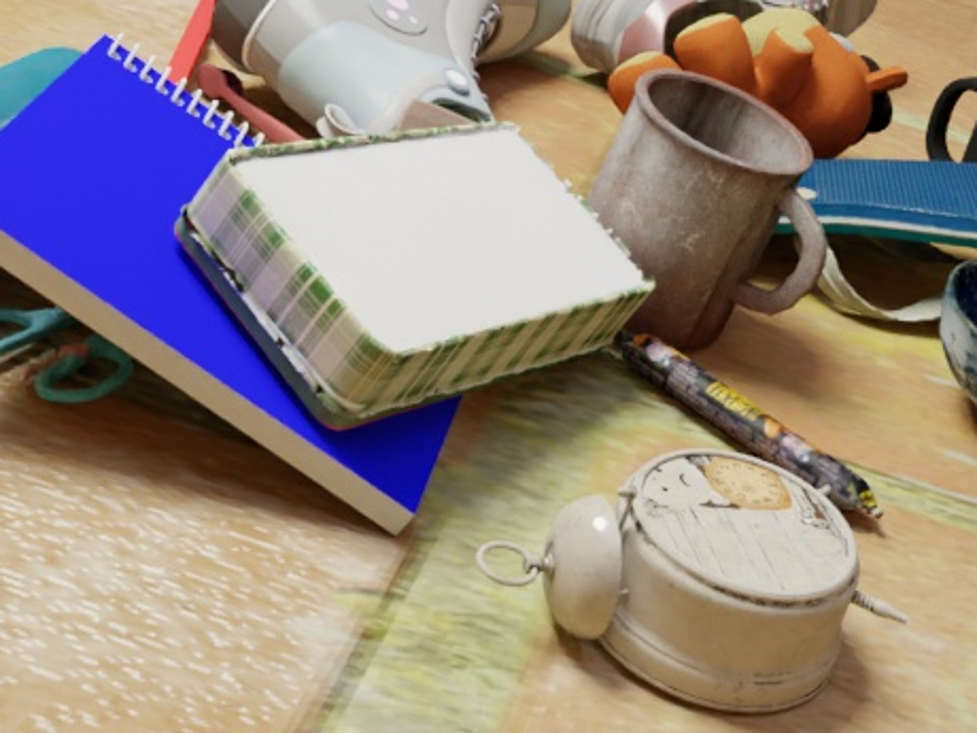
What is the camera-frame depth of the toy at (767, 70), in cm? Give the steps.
Opposite edges: (624, 62), (883, 127)
Actual span across the view ≈ 15.1 cm
Span in pixels = √((883 − 624)² + (127 − 62)²) = 267 px
Focal length ≈ 1950 px
Distance from the camera = focal length × actual span ÷ span in pixels = 1950 × 15.1 ÷ 267 = 110.3 cm
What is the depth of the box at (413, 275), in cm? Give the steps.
Opposite edges: (201, 275), (644, 275)
Actual span across the view ≈ 18.7 cm
Span in pixels = 644 − 201 = 443 px
Distance from the camera = focal length × actual span ÷ span in pixels = 1950 × 18.7 ÷ 443 = 82.3 cm
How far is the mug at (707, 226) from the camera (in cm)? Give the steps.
Opposite edges: (680, 69), (680, 349)
Actual span across the view ≈ 13.3 cm
Span in pixels = 349 − 69 = 280 px
Distance from the camera = focal length × actual span ÷ span in pixels = 1950 × 13.3 ÷ 280 = 92.6 cm
